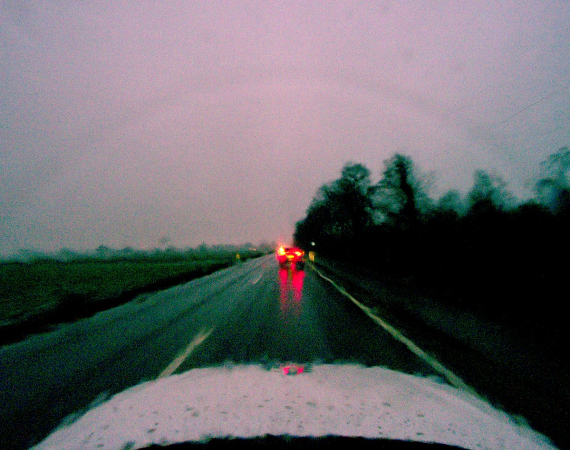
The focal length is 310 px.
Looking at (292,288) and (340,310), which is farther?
(292,288)

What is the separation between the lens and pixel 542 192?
350 inches

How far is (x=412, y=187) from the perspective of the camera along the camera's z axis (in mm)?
31904

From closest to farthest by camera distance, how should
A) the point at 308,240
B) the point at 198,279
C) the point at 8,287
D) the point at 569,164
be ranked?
the point at 198,279 < the point at 8,287 < the point at 569,164 < the point at 308,240

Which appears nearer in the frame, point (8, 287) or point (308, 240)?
point (8, 287)

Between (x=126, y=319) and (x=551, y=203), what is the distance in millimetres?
12431

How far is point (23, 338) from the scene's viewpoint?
242 inches

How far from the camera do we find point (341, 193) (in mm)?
44070

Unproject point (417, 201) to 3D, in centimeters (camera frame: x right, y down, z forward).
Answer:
(1332, -234, 3165)

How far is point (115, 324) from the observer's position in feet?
21.9

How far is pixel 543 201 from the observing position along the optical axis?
8950mm

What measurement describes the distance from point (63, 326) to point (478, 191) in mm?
51524

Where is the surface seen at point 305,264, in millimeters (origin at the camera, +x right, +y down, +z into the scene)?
(1508, 2939, 23000)

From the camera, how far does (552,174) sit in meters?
36.8

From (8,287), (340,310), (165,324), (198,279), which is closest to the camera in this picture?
(165,324)

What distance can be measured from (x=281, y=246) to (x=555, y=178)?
114 ft

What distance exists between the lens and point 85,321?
7271mm

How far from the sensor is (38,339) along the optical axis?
5940 mm

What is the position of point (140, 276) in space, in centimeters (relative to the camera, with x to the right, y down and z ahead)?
(-1669, 588, 3584)

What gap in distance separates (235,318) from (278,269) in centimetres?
1623

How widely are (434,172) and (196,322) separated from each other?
27647 millimetres

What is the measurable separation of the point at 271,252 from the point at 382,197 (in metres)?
15.0

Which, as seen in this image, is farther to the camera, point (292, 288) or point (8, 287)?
point (8, 287)
